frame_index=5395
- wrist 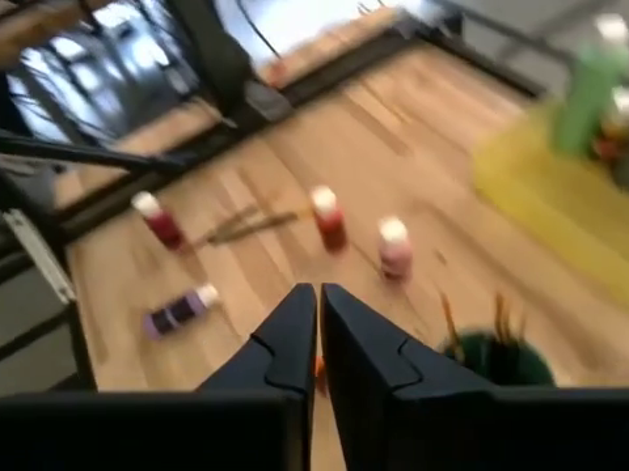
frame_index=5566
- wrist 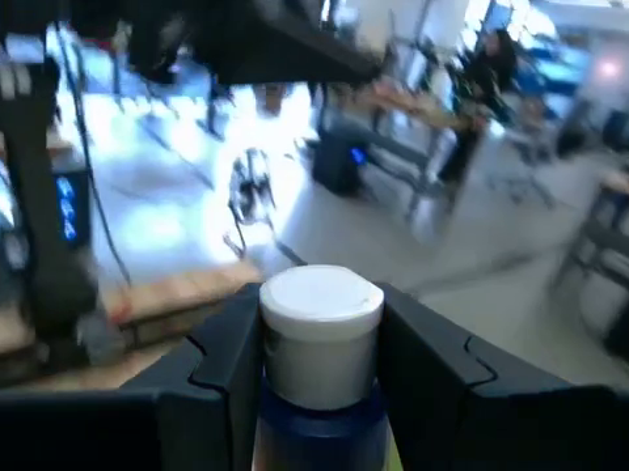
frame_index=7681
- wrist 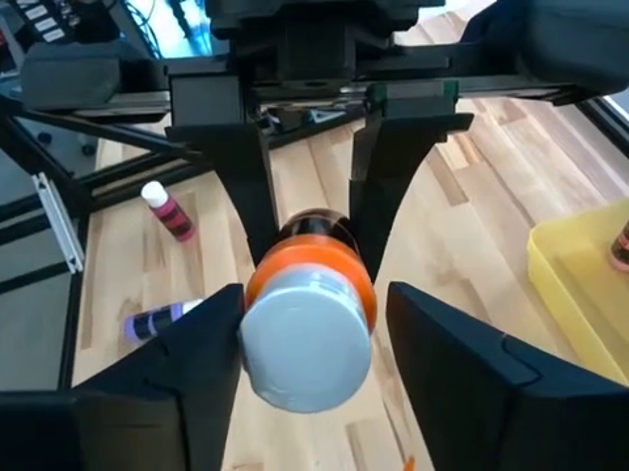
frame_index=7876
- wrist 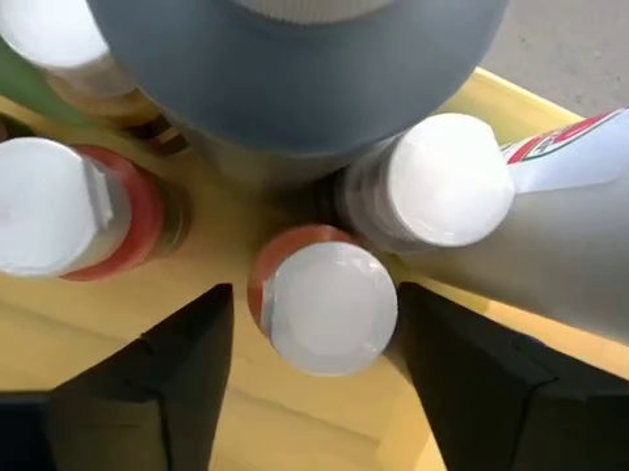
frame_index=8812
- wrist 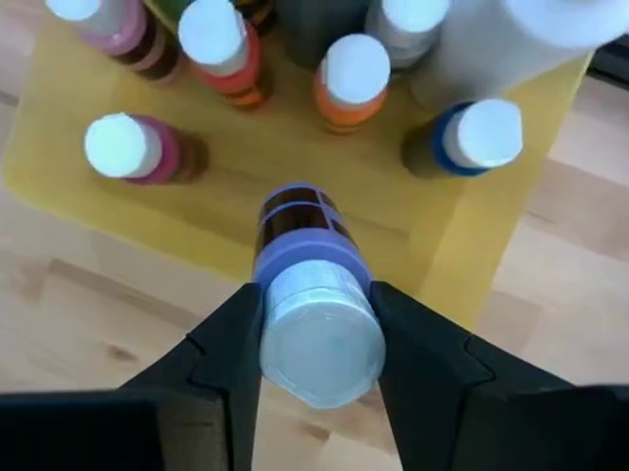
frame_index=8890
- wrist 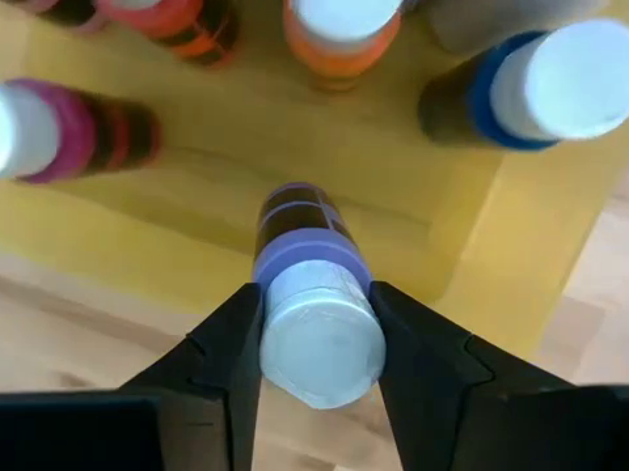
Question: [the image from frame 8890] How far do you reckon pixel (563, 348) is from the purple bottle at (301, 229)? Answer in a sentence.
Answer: The segment joining pixel (563, 348) and the purple bottle at (301, 229) has a length of 6.9 inches.

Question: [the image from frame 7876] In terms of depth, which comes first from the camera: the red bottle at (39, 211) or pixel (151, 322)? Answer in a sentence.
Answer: In the depth comparison of the red bottle at (39, 211) and pixel (151, 322), the closer one is the red bottle at (39, 211).

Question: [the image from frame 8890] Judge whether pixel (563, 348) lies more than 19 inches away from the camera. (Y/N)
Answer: N

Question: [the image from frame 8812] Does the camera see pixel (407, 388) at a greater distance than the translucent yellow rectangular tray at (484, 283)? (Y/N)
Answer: N

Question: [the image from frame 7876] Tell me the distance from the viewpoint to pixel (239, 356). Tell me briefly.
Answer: In camera coordinates, pixel (239, 356) has a depth of 7.1 inches.

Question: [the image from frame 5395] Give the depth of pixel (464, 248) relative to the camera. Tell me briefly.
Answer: Pixel (464, 248) is at a depth of 20.9 inches.

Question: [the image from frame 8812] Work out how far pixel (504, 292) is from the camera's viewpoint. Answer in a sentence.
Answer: From the look of it, pixel (504, 292) is 11.0 inches from the camera.

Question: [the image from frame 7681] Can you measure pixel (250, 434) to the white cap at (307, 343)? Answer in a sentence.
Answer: Measured in 3D, the distance from pixel (250, 434) to the white cap at (307, 343) is 16.0 inches.

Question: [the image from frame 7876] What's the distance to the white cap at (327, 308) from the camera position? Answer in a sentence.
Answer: The distance from the camera to the white cap at (327, 308) comes out to 3.2 inches.

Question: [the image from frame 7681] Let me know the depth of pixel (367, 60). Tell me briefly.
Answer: The image puts pixel (367, 60) at a depth of 5.4 inches.

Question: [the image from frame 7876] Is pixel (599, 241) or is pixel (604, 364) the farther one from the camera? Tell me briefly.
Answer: For pixel (599, 241) versus pixel (604, 364), the deeper object is pixel (604, 364).

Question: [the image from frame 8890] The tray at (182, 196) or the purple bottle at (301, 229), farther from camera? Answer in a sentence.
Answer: Looking at the tray at (182, 196) and the purple bottle at (301, 229), the one further back is the tray.

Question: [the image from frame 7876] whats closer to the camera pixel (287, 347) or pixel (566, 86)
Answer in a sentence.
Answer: For pixel (287, 347) versus pixel (566, 86), closer to the camera is pixel (287, 347).

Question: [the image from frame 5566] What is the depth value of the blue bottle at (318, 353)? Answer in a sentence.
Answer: Looking through the camera, the blue bottle at (318, 353) is about 3.3 inches away.

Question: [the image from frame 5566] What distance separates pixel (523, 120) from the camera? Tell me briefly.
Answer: Pixel (523, 120) is at a depth of 174.1 inches.

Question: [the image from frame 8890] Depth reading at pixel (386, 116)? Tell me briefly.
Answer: Pixel (386, 116) is at a depth of 7.8 inches.

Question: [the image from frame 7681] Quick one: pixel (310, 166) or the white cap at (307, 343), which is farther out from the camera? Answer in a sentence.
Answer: Checking the white cap at (307, 343) against pixel (310, 166), the farther from the camera turns out to be pixel (310, 166).

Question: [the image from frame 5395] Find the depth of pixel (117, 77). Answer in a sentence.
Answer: From the look of it, pixel (117, 77) is 98.2 inches from the camera.

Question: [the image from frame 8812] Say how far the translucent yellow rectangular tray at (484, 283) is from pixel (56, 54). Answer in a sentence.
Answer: The translucent yellow rectangular tray at (484, 283) and pixel (56, 54) sit about 9.8 inches from each other.

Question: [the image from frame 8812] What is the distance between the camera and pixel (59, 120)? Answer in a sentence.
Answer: The estimated depth of pixel (59, 120) from the camera is 10.6 inches.

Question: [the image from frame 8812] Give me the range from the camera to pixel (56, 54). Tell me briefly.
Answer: The camera sees pixel (56, 54) at a depth of 8.4 inches.

